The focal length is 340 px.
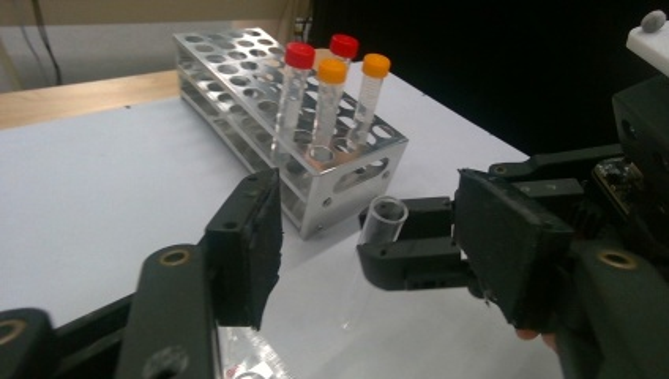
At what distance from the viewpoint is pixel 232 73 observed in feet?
1.050

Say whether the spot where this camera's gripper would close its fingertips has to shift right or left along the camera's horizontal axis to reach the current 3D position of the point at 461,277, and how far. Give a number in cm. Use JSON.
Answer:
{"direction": "right", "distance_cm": 3.8}

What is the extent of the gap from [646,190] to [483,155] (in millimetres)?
332

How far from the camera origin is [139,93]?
0.422m

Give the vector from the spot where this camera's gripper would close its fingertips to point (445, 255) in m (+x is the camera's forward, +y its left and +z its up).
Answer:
(0.015, -0.031, -0.022)

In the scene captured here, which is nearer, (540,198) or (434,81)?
(540,198)

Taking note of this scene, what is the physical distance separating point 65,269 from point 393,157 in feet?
0.831

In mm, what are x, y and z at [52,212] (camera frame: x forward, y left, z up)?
(253, 210, -17)

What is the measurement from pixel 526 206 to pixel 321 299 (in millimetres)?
195

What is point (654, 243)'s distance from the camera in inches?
4.52

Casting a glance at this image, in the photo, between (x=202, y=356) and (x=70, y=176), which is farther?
(x=70, y=176)

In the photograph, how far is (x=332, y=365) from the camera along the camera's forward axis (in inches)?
8.51

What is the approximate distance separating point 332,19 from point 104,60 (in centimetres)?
124.6

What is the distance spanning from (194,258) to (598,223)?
14.5 centimetres

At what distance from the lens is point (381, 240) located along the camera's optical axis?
5.90 inches

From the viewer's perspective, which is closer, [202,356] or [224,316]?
[202,356]

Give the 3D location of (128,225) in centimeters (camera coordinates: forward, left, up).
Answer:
(26.0, 15.7, -2.7)

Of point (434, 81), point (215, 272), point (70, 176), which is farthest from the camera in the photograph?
point (434, 81)

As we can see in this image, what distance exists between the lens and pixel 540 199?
0.479 feet

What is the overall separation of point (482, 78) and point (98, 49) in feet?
6.411

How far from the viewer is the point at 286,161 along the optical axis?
277 mm

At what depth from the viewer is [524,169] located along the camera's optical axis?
0.162 metres

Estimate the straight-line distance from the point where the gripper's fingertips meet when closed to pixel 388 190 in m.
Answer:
0.247

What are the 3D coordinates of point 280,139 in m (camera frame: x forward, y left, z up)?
(0.261, 0.041, 0.038)

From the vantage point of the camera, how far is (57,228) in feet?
0.804

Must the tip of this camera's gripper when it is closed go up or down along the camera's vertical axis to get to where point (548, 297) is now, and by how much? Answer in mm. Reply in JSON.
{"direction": "down", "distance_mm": 21}

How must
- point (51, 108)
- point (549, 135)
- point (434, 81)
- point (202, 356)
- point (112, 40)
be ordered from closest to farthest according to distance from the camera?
1. point (202, 356)
2. point (51, 108)
3. point (549, 135)
4. point (434, 81)
5. point (112, 40)
